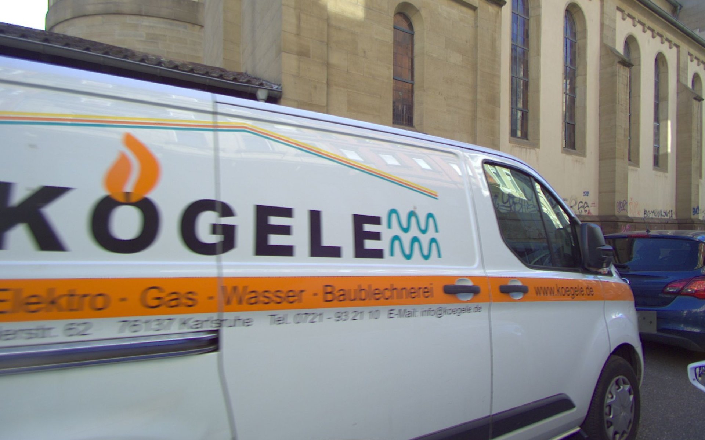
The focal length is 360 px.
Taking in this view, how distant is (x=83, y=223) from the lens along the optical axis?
102cm

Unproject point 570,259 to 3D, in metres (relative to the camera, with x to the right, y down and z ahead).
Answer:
(1.38, 0.23, 2.32)

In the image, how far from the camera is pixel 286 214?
130 cm

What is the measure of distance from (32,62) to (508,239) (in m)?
1.95

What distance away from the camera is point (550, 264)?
2.18m

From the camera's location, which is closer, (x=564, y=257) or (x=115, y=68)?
(x=115, y=68)

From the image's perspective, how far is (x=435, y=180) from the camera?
1669mm

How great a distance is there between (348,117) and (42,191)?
1.09m

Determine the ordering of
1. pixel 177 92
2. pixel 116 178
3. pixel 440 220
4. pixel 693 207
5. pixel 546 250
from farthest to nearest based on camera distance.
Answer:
pixel 693 207, pixel 546 250, pixel 440 220, pixel 177 92, pixel 116 178

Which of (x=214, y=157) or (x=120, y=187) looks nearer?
(x=120, y=187)

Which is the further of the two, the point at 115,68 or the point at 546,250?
the point at 546,250

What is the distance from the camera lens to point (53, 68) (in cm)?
106

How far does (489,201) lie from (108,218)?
165 cm

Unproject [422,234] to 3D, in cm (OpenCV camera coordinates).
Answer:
(26, 4, 140)

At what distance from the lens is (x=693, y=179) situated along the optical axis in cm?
1474

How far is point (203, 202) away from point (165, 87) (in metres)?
0.41

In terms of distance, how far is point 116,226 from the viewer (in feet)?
3.47

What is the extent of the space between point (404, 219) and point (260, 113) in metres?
0.64

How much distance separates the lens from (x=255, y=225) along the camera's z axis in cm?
125

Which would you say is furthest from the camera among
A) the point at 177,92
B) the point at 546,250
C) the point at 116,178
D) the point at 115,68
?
the point at 546,250

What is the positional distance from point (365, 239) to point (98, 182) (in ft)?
2.99

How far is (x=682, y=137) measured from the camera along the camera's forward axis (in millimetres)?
14486

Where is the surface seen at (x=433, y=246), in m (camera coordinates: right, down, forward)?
(0.35, 0.11, 1.63)
